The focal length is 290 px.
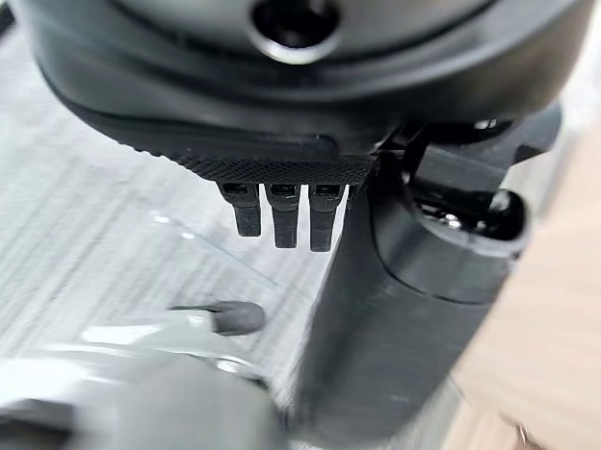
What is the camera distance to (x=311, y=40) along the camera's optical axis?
0.143 feet

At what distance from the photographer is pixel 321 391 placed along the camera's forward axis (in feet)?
0.268

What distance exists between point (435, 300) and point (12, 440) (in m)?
0.158

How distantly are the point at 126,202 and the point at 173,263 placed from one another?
0.418 ft

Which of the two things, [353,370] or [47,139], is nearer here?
[353,370]

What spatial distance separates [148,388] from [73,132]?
50.1 cm

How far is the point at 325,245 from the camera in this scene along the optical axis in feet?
0.607

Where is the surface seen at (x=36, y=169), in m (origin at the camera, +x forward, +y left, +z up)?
(0.478, 0.415, 0.087)

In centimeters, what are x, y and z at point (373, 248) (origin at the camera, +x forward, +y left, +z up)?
(6.0, -1.5, -0.5)

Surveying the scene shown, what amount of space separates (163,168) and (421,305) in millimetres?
542

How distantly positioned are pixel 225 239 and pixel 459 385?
0.572m

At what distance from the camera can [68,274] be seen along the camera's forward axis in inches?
18.60

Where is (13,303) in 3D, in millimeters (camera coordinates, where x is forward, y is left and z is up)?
(452, 434, -120)

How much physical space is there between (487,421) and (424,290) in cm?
71.1

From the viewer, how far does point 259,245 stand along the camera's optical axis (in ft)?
1.790

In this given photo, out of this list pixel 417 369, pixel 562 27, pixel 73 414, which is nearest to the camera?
pixel 562 27

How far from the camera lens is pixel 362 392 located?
0.247ft

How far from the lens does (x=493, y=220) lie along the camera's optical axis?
5.6cm

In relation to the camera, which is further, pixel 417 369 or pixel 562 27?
pixel 417 369

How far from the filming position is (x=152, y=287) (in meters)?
0.497

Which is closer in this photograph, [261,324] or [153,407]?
[153,407]

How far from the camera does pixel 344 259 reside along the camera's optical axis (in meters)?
0.069

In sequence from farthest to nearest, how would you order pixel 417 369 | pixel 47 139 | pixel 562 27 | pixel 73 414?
pixel 47 139 → pixel 73 414 → pixel 417 369 → pixel 562 27
